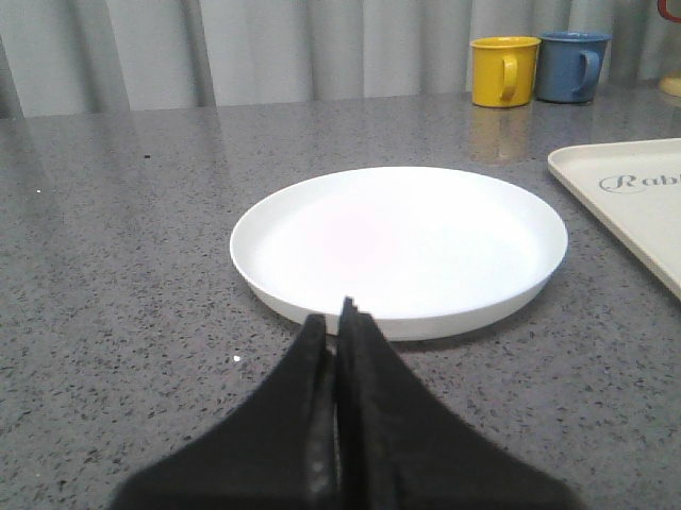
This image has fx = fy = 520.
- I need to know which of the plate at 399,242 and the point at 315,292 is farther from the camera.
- the plate at 399,242
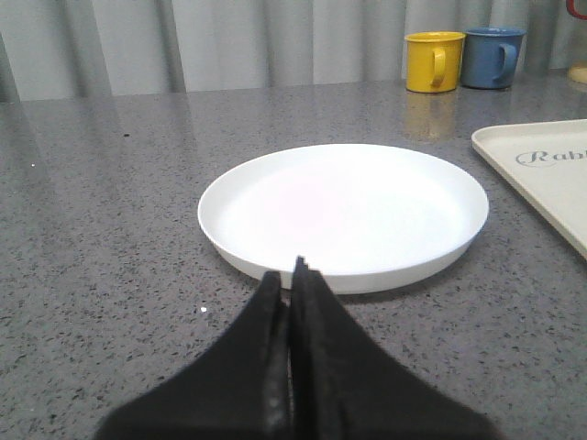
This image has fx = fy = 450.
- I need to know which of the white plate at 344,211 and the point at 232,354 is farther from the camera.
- the white plate at 344,211
